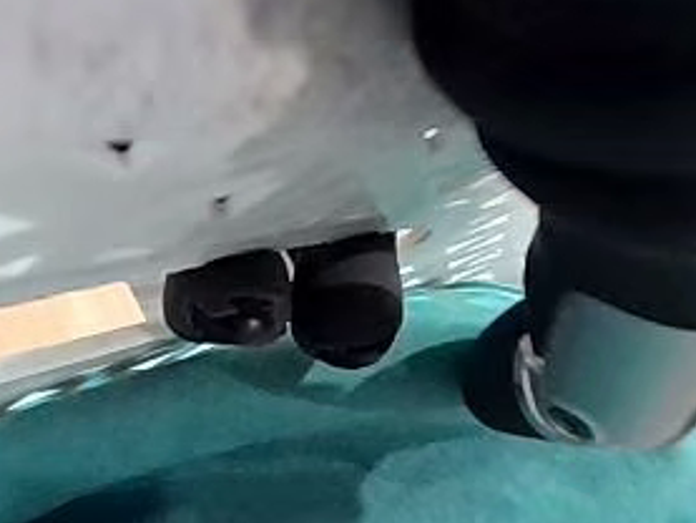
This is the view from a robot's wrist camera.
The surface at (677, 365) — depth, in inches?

Estimated at 3.7 in.

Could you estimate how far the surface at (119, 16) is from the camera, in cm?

5.5 cm or so.

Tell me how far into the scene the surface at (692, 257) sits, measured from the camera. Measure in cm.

About 7.3 cm from the camera.

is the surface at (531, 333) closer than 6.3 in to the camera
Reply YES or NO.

YES

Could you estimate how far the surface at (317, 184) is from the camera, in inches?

Maybe 4.0 in.

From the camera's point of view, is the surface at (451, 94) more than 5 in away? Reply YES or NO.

NO

